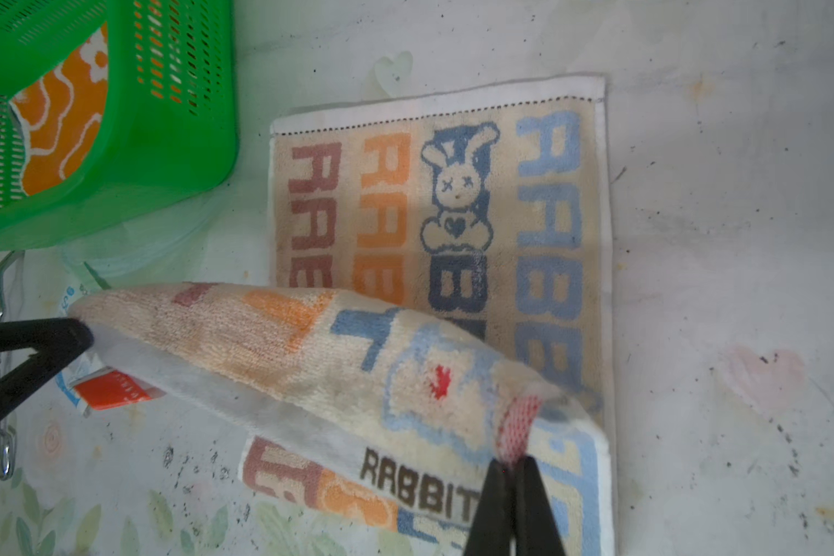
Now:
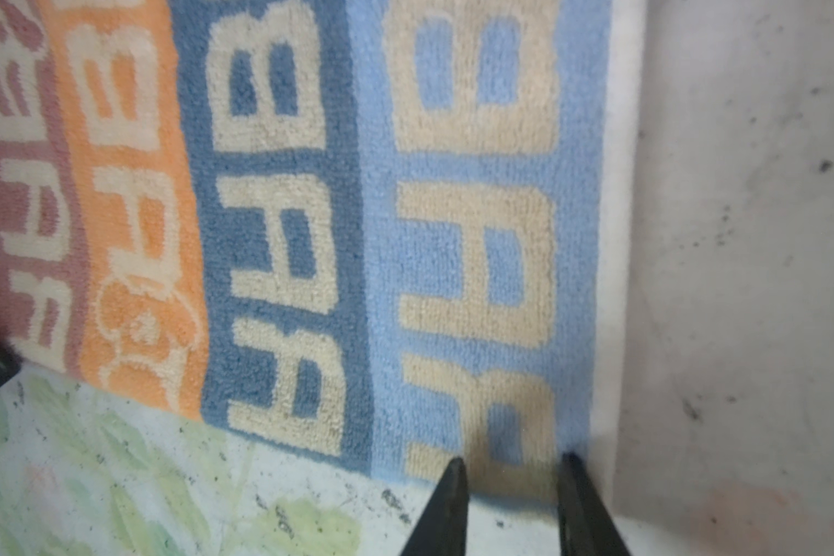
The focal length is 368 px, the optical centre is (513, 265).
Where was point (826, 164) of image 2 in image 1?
[728, 464]
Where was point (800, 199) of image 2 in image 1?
[720, 475]
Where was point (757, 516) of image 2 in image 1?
out of view
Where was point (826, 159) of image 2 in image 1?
[728, 461]
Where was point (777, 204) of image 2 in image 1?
[712, 476]
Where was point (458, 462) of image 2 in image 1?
on the gripper
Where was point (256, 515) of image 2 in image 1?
out of view
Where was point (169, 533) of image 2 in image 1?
out of view
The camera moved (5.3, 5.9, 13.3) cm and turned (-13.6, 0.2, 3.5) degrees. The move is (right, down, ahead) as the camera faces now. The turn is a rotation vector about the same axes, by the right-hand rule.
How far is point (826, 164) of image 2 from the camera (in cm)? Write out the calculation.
Same point in image 1: (728, 464)
Lens distortion: small, but non-square pixels can throw off triangulation
Estimated depth ≈ 7.0 cm
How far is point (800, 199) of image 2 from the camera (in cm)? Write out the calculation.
Same point in image 1: (720, 475)
Lens distortion: small, but non-square pixels can throw off triangulation
Estimated depth ≈ 7.2 cm
